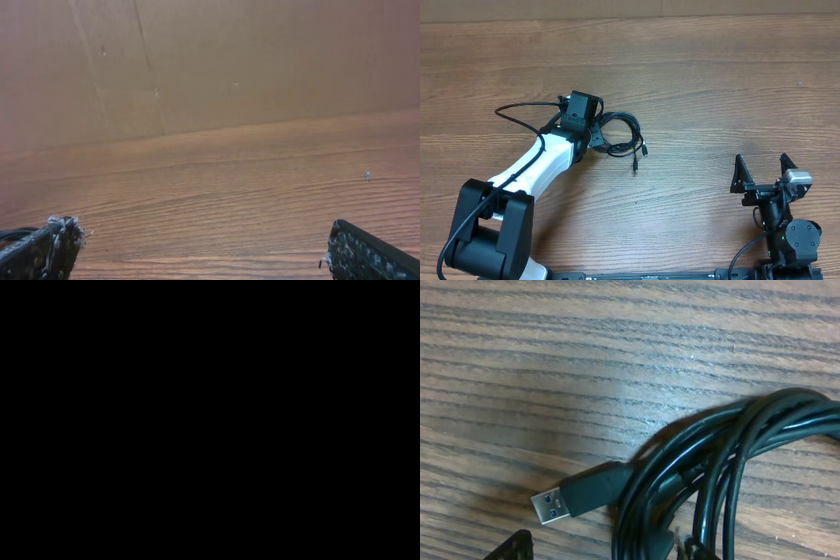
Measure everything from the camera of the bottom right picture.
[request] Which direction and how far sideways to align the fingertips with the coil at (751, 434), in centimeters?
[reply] Right: 5 centimeters
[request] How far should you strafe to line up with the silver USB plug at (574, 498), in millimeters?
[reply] Left: 12 millimeters
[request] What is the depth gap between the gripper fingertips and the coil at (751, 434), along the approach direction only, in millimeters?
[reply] Roughly 33 millimeters
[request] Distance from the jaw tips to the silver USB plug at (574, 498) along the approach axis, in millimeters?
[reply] Roughly 29 millimeters
